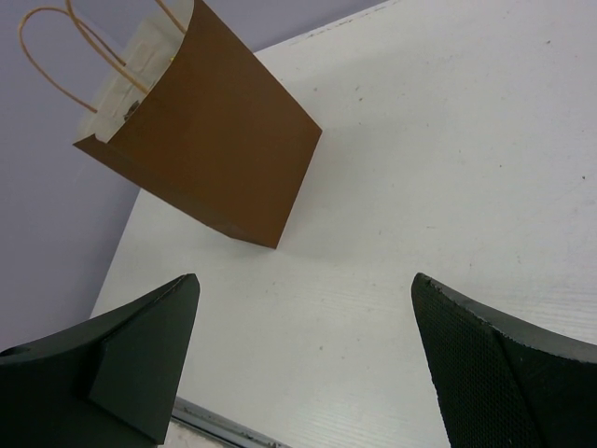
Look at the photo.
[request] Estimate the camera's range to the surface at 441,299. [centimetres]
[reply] 12 cm.
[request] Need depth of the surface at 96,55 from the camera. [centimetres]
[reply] Depth: 84 cm.
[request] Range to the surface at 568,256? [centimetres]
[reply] Somewhere near 34 cm.
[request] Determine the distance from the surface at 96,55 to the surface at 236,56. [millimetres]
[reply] The distance is about 609 mm.
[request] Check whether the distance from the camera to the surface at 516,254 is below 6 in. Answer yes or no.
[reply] no
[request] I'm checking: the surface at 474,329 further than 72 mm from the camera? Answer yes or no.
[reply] yes
